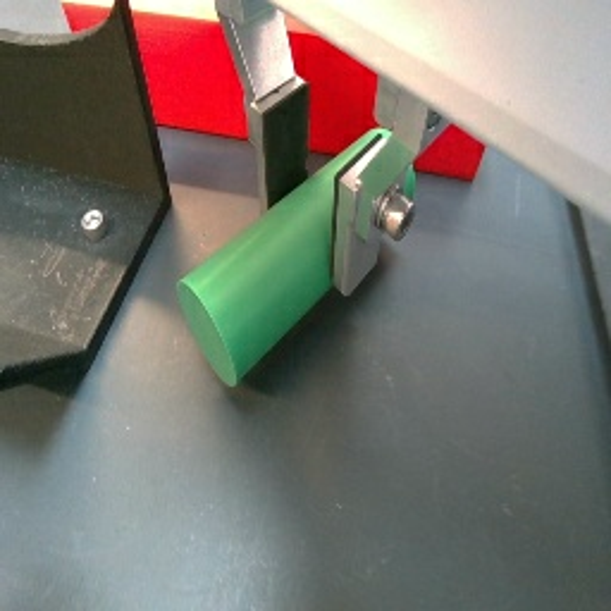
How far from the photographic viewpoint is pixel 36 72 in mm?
158

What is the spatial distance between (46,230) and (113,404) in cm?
7.8

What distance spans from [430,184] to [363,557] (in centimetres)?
15.2

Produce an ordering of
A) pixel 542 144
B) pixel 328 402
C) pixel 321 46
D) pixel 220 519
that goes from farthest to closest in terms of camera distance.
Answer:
pixel 321 46
pixel 328 402
pixel 220 519
pixel 542 144

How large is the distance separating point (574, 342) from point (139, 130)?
0.20 m

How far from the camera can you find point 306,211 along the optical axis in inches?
5.87

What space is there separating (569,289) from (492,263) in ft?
0.12

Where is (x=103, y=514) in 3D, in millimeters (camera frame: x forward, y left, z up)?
(122, 65, -52)

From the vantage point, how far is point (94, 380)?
145mm

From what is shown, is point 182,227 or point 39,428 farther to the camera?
point 182,227

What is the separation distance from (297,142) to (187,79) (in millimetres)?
87

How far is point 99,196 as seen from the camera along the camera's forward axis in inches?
7.22

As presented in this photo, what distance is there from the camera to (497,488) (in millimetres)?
131

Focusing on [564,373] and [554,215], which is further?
[554,215]

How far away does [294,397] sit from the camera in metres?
0.14

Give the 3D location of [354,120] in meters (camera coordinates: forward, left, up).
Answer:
(0.201, -0.030, 0.075)

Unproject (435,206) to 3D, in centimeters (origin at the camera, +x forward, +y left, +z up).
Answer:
(20.0, -7.4, 4.0)

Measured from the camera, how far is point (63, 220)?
0.574 feet

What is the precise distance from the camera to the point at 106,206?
0.18 metres

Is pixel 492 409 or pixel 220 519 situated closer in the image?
pixel 220 519

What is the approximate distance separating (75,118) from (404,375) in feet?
0.55

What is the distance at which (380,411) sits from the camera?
143mm

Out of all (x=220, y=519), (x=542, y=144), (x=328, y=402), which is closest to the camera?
(x=542, y=144)
